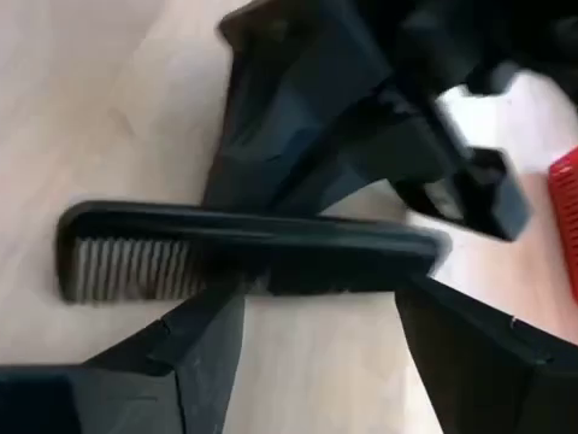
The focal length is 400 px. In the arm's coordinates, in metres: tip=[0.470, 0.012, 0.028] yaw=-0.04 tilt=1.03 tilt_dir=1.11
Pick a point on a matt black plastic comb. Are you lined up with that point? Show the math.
Matt black plastic comb: at (246, 256)
Where the gripper would land if it went straight down: (293, 302)
Offset right in the picture ≈ -0.019 m
Offset up in the picture ≈ 0.008 m
Picture right, in the arm's axes = (cos(yaw), sin(yaw)) = (cos(-0.04), sin(-0.04)) = (0.999, -0.040)
Picture up, in the arm's axes = (-sin(yaw), cos(yaw)) = (0.040, 0.999)
Move = offset right × picture right + offset up × picture up = -0.019 × (0.999, -0.040) + 0.008 × (0.040, 0.999) = (-0.019, 0.009) m
Target = tip + move = (0.470, 0.012) + (-0.019, 0.009) = (0.451, 0.021) m
Length of the move = √((-0.019)² + 0.009²) = 0.021 m
Lined up (within 0.02 m)? 0.021 ≥ 0.02, so no
